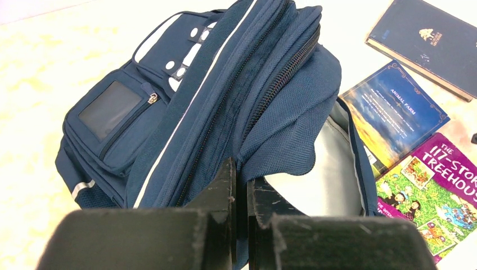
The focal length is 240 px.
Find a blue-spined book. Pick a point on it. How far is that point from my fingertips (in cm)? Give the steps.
Where the fingertips would meet: pixel (242, 166), depth ≈ 14.9 cm
Blue-spined book: pixel (398, 115), depth ≈ 42.3 cm
Ahead = object depth - fingertip depth = 42.3 - 14.9 = 27.4 cm
Right of the fingertips ≈ 27.4 cm
Down from the fingertips ≈ -5.3 cm
Total distance = √(ahead² + right² + down²) = √(27.4² + 27.4² + (-5.3)²) = 39.1 cm
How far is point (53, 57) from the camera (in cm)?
46.2
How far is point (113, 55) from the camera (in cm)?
46.4
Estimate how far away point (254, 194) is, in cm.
8.9
